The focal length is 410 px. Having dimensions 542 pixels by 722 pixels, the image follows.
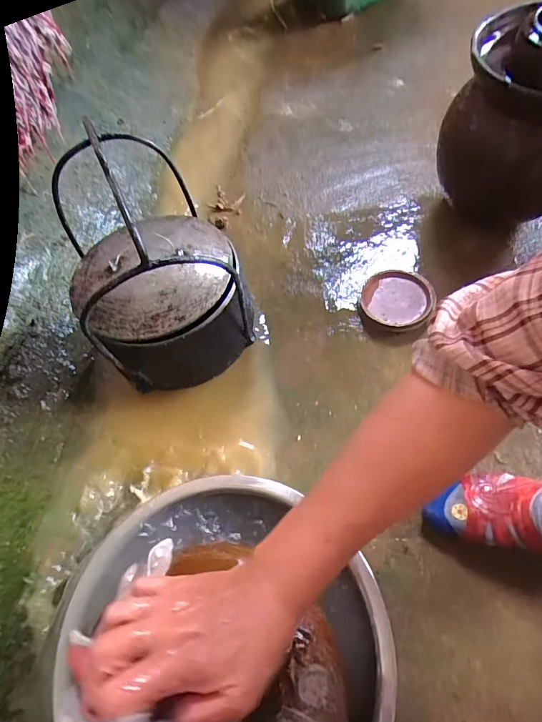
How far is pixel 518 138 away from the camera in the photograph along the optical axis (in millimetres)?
606

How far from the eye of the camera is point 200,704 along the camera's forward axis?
0.863 ft

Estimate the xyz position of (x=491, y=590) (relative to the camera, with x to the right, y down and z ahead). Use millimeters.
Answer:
(265, 275, 497)

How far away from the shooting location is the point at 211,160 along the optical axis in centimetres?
101.6

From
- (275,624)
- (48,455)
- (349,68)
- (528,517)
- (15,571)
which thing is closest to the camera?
(275,624)

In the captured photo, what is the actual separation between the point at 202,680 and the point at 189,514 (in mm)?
251

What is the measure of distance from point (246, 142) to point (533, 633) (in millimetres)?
1081

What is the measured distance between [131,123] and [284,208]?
0.457 meters

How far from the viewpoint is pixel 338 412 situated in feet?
2.114

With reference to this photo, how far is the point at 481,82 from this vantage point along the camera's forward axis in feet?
2.074

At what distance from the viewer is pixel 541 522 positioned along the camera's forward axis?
47.0cm

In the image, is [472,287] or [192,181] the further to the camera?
[192,181]

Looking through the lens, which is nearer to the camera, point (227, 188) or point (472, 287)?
point (472, 287)

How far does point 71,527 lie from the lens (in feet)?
1.933

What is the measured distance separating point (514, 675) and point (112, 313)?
0.646 m

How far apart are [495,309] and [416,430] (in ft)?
0.311

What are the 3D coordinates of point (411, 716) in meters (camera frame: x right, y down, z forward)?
(0.154, 0.389, 0.454)

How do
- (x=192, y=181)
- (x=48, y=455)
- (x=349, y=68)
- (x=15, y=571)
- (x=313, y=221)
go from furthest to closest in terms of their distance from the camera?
(x=349, y=68)
(x=192, y=181)
(x=313, y=221)
(x=48, y=455)
(x=15, y=571)

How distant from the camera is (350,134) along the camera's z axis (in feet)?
3.196

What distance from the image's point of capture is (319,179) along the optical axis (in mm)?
916

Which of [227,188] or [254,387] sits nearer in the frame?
[254,387]

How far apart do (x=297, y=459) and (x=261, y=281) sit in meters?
0.359

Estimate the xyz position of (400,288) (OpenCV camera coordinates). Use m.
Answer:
(0.227, -0.127, 0.724)
